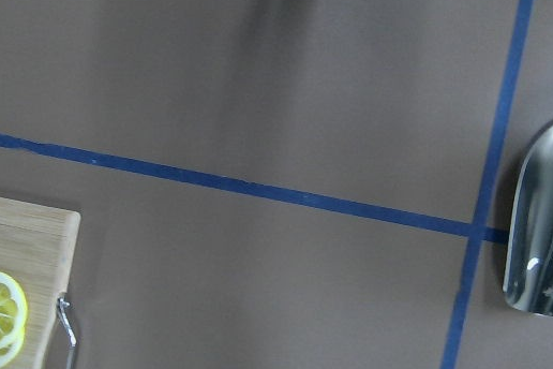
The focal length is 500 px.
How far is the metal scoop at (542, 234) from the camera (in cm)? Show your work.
True size ≈ 12.7 cm
Edge pixels: (542, 131), (542, 313)
Size in pixels = 313 − 131 = 182 px
Distance from the camera = focal length × true size / size in pixels = 500 × 12.7 / 182 = 34.9 cm
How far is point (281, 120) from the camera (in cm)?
37.0
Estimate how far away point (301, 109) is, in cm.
36.9
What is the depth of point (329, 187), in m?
0.37
